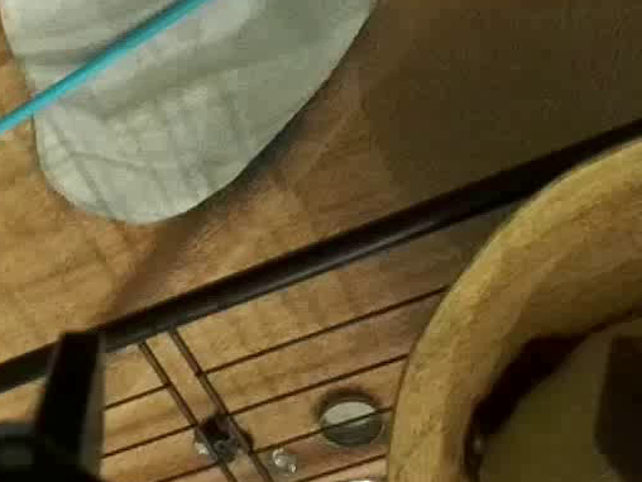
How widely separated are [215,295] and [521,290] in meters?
0.130

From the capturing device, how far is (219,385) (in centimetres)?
62.6

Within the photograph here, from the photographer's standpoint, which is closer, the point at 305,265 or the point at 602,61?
the point at 305,265

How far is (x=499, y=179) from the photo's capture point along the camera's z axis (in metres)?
0.397

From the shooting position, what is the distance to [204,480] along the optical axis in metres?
0.672

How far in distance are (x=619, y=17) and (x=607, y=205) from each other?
14.8cm

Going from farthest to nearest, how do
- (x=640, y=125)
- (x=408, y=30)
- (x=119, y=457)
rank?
(x=119, y=457), (x=408, y=30), (x=640, y=125)

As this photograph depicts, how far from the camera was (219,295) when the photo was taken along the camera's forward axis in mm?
395

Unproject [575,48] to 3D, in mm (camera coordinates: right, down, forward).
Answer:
(129, -99, 510)

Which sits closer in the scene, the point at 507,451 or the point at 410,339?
the point at 507,451

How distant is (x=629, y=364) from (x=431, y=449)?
0.276 m

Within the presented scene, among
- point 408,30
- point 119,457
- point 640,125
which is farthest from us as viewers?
point 119,457

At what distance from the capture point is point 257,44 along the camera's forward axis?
0.466m

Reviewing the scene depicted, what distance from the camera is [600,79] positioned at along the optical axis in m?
0.521

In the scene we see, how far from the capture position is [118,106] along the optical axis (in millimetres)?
484

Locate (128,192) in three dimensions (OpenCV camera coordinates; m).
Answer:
(-0.109, -0.027, 0.516)

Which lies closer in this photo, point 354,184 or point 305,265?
point 305,265

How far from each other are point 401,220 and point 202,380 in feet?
0.868

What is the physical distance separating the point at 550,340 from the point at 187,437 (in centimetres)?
30.8

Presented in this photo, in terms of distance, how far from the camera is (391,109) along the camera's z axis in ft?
1.708

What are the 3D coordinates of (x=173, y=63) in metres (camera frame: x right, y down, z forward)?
(-0.076, -0.091, 0.472)

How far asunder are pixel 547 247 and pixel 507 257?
2.2 centimetres

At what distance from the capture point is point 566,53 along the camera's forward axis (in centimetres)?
51.0
